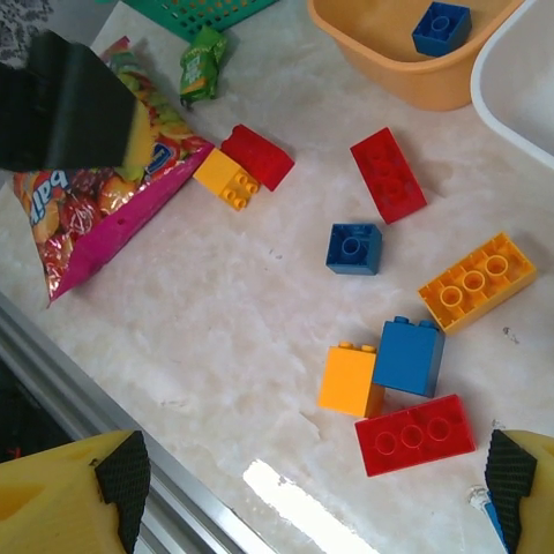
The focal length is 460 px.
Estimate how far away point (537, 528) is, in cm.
7.5
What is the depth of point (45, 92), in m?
0.199
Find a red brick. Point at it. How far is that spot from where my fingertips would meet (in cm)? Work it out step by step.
Where the fingertips would meet: at (319, 453), depth ≈ 9.3 cm
Red brick: at (414, 434), depth ≈ 26.0 cm
Forward = object depth - fingertip depth = 26.0 - 9.3 = 16.7 cm
Right of the fingertips ≈ 5.6 cm
Down from the fingertips ≈ 5.2 cm
Straight-line distance = √(forward² + right² + down²) = √(16.7² + 5.6² + 5.2²) = 18.4 cm
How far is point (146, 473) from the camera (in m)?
0.093
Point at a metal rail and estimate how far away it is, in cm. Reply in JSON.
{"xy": [95, 401], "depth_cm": 41.1}
